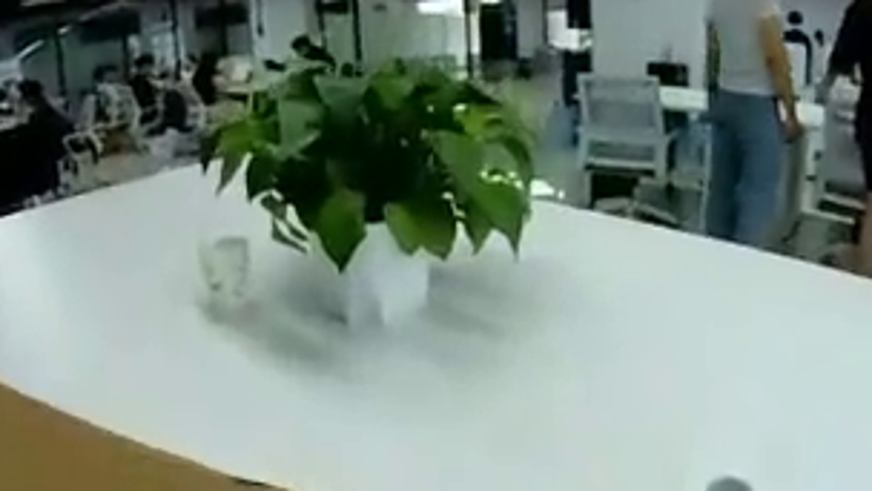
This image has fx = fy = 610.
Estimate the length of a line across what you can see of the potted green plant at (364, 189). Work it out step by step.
Physical span ≈ 27.6 cm
Edge pixels: (299, 252), (476, 84)
Apparent span = √((476 − 299)² + (252 − 84)²) = 244 px
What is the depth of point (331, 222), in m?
0.567
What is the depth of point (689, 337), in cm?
61.5
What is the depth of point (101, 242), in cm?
111.5
